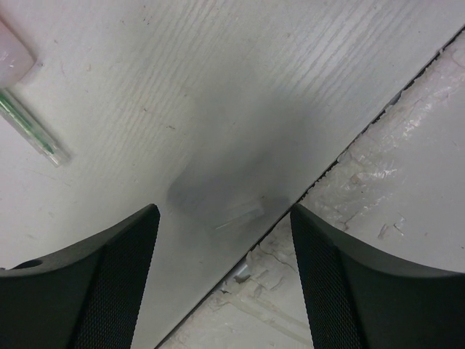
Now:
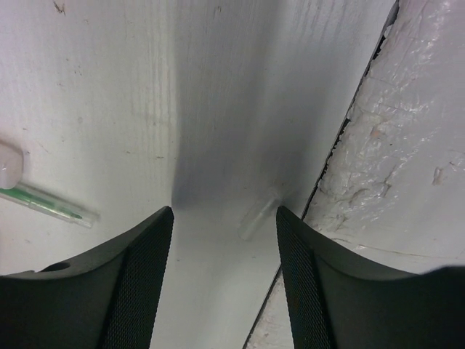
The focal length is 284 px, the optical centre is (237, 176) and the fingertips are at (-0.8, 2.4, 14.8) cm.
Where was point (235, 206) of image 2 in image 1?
[213, 203]
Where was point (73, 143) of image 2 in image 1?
[97, 77]
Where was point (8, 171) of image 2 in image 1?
[12, 70]
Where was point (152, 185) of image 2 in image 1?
[147, 150]
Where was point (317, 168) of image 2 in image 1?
[296, 193]
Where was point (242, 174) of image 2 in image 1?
[234, 174]
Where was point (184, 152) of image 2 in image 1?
[196, 133]
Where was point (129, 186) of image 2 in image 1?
[124, 142]
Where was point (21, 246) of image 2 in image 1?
out of view
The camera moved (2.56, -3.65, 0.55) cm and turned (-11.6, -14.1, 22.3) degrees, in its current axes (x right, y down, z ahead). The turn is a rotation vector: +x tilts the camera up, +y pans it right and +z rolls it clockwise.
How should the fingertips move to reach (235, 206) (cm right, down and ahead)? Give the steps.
Same point in image 1: (213, 203)
Lens distortion: small
With the camera's turn undone = (213, 203) rotated by (11.6, 14.1, -22.3) degrees = (283, 140)
Shift in y = 140 - 206 = -66 px
Pixels from centre = 140 - 176 = -36 px
Depth = (focal length · move down - pixels from centre · move ahead) / shift = (284 · (-3.65) - (-36) · 0.55) / (-66) = (-1036.6 - (-19.8)) / (-66) = -1016.8 / (-66) = 15.4 cm
Right of the camera = (x - centre x) · depth / focal length = (235 - 237) · 15.4 / 284 = -0.1 cm
Down from the camera = (y - centre y) · depth / focal length = (206 - 176) · 15.4 / 284 = 1.6 cm
From the fingertips = (right, down, depth) - fingertips = (-0.1, 1.6, 15.4) - (-0.8, 2.4, 14.8) = (0.7, -0.8, 0.6) cm
Would closing now pinch that exact spot? maybe
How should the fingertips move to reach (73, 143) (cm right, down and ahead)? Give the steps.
Same point in image 1: (97, 77)
Lens distortion: small
With the camera's turn undone = (97, 77) rotated by (11.6, 14.1, -22.3) degrees = (132, 70)
Shift in y = 70 - 143 = -73 px
Pixels from centre = 70 - 176 = -106 px
Depth = (focal length · move down - pixels from centre · move ahead) / shift = (284 · (-3.65) - (-106) · 0.55) / (-73) = (-1036.6 - (-58.3)) / (-73) = -978.3 / (-73) = 13.4 cm
Right of the camera = (x - centre x) · depth / focal length = (73 - 237) · 13.4 / 284 = -7.7 cm
Down from the camera = (y - centre y) · depth / focal length = (143 - 176) · 13.4 / 284 = -1.6 cm
From the fingertips = (right, down, depth) - fingertips = (-7.7, -1.6, 13.4) - (-0.8, 2.4, 14.8) = (-6.9, -4.0, -1.4) cm
Would closing now pinch that exact spot? no
